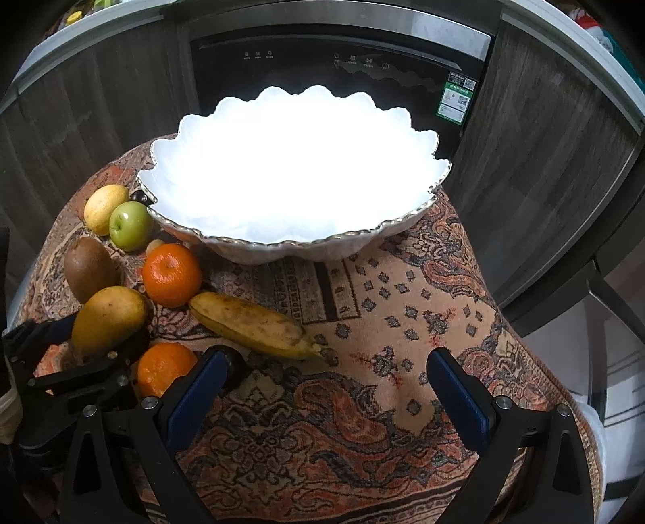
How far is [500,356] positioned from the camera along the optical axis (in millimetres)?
156

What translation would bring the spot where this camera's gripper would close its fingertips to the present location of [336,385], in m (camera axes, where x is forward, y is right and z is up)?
(0.018, 0.005, -0.032)

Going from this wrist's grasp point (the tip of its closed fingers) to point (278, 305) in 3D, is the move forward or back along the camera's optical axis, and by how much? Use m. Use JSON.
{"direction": "forward", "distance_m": 0.047}

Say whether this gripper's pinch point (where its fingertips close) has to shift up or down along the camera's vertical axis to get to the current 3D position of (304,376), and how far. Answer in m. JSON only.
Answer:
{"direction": "down", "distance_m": 0.027}

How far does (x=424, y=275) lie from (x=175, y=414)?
0.631 feet

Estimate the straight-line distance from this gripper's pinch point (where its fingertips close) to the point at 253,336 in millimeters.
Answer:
45

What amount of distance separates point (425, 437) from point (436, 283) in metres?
0.120

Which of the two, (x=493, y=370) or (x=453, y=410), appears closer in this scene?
(x=453, y=410)

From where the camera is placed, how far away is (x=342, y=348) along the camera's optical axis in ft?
0.527

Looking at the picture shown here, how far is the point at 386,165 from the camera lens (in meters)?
0.246

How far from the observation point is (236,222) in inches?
8.14

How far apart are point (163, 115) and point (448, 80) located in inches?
24.20

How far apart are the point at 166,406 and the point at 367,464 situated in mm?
119

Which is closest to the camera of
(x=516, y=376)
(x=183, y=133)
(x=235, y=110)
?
(x=516, y=376)

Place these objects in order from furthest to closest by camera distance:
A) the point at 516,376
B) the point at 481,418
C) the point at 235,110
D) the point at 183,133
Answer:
1. the point at 235,110
2. the point at 183,133
3. the point at 516,376
4. the point at 481,418

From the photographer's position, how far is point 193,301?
0.502 feet

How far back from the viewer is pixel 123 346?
0.469 feet

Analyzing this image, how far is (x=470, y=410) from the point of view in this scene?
0.067 metres

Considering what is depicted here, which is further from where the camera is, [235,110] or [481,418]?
[235,110]

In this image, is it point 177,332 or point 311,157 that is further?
point 311,157

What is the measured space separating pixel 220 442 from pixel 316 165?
0.898ft

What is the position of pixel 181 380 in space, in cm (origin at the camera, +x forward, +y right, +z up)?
(7.9, -5.6, -4.0)

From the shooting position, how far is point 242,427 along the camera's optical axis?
0.128 meters

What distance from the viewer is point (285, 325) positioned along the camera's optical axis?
144 millimetres

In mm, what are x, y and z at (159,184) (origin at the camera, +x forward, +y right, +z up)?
(171, -146, 82)

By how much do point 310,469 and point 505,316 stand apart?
68.6 cm

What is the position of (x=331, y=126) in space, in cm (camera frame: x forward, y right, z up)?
(27.9, 0.7, 19.5)
